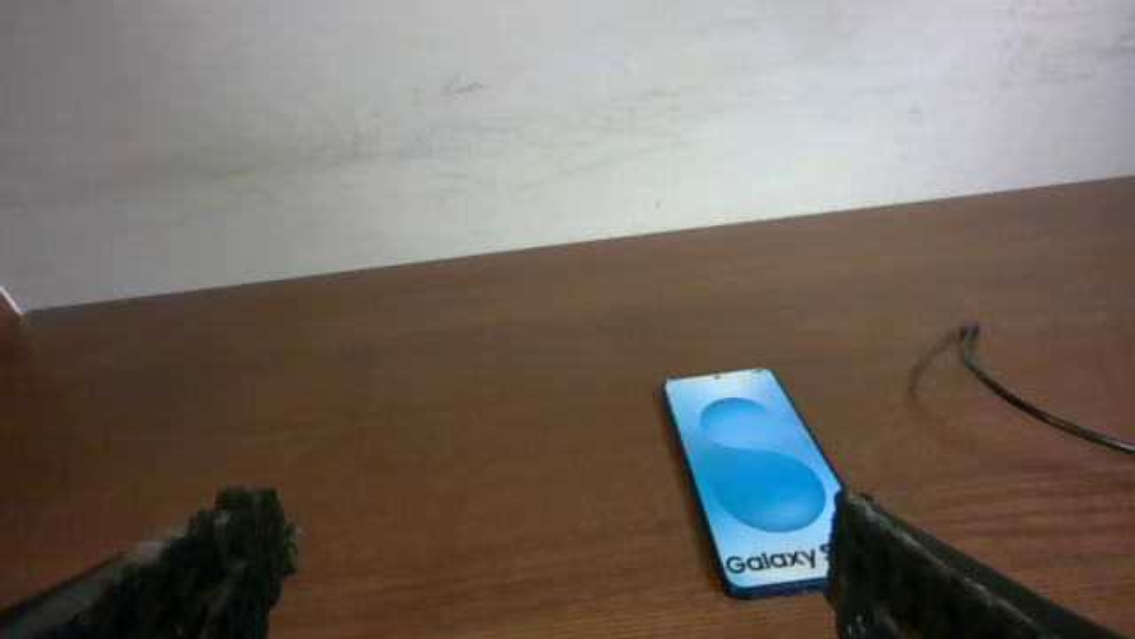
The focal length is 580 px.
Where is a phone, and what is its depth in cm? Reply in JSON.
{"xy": [763, 476], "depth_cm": 31.4}
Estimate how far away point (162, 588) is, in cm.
6.8
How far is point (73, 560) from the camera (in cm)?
32.1
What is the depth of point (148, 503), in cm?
35.4
